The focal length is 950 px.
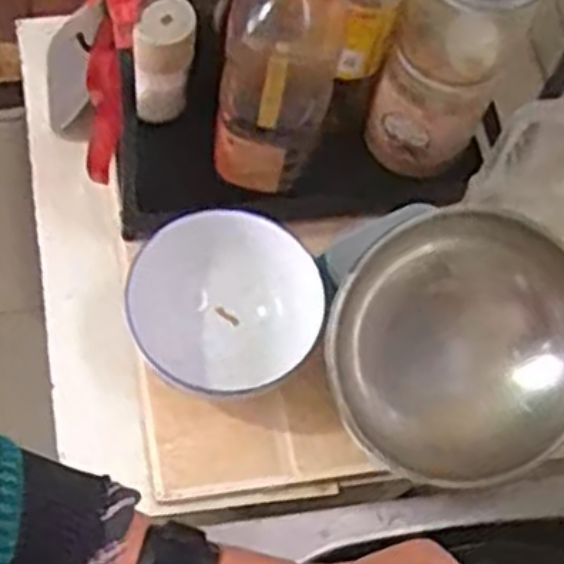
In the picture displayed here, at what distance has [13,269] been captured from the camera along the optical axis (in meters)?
1.968

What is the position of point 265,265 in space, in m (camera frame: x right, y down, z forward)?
(-0.013, -0.012, 0.731)

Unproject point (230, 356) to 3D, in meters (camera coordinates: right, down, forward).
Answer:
(-0.039, 0.057, 0.714)

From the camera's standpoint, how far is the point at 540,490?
0.666 meters

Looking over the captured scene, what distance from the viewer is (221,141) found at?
28.55 inches

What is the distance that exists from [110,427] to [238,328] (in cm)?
12.4

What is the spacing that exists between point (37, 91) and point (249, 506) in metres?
0.408

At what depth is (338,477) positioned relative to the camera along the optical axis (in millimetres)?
701

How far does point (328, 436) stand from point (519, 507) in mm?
142

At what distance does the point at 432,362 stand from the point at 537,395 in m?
0.069

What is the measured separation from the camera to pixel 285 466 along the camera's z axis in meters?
0.697

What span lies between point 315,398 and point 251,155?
188 millimetres

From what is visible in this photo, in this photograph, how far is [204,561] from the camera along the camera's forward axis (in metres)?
0.429

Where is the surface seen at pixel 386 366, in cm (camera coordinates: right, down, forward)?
(6.9, 5.8, 65.0)

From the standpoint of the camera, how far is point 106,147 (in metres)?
0.692

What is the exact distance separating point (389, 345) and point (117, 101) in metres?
0.249

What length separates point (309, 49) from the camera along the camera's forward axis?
0.676 metres

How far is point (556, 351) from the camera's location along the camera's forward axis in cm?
63.5
